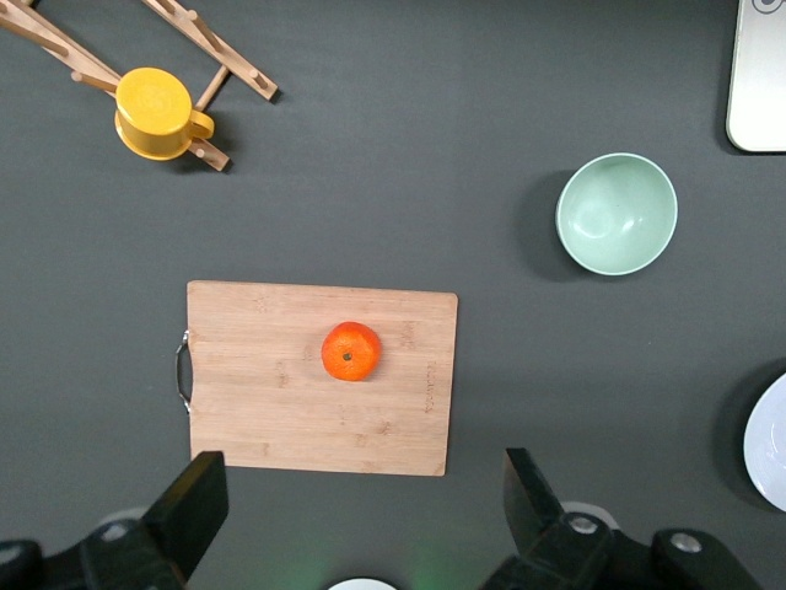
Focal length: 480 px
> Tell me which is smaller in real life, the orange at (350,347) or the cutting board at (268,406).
the orange
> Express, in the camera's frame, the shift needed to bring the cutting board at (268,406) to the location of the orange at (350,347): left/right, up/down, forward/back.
right by 11.2 centimetres, up by 8.2 centimetres, back by 7.0 centimetres
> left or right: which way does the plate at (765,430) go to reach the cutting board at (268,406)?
left
